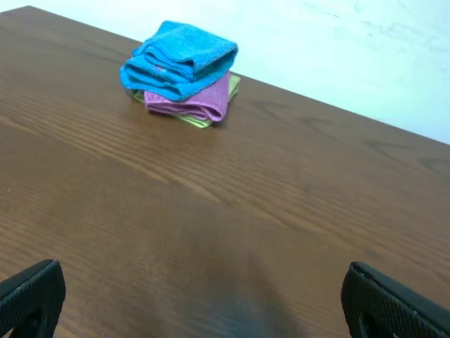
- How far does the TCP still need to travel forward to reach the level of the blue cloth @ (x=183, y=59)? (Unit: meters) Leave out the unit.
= 0.332
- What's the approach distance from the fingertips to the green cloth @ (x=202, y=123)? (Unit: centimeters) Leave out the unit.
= 33.5
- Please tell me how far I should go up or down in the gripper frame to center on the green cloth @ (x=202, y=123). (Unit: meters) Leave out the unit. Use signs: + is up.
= -0.056
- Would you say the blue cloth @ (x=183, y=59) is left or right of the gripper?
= left
